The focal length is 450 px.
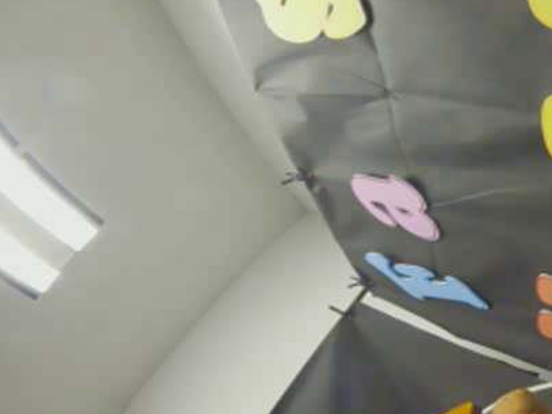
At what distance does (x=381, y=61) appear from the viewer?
0.567m

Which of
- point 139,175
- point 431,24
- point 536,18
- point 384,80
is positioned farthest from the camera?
point 139,175

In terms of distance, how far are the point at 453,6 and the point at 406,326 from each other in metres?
1.247

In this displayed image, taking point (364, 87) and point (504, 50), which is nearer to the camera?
point (504, 50)

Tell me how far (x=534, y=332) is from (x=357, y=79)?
0.834 meters

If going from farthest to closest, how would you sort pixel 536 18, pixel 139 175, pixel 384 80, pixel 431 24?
pixel 139 175 → pixel 384 80 → pixel 431 24 → pixel 536 18

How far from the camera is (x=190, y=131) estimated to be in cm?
174.0

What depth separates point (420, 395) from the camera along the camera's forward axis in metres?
1.199

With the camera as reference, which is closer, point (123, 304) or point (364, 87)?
point (364, 87)

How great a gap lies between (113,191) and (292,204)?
3.038ft

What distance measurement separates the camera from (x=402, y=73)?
21.95 inches

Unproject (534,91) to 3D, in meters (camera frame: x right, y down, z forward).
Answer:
(0.276, -0.159, 0.418)

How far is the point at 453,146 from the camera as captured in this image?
601 millimetres

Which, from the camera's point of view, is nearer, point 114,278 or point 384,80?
point 384,80

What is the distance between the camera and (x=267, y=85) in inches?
32.94

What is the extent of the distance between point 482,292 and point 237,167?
50.59 inches

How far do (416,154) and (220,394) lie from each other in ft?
4.936

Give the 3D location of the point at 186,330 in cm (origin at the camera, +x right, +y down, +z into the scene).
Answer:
(-47.4, 63.1, 203.6)

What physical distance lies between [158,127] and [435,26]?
1.359 metres

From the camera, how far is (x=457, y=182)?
661 millimetres

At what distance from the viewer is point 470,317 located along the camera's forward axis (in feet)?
3.629

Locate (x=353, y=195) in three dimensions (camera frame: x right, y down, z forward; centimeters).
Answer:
(17.0, -2.7, 95.9)

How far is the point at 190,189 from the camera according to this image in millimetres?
1837
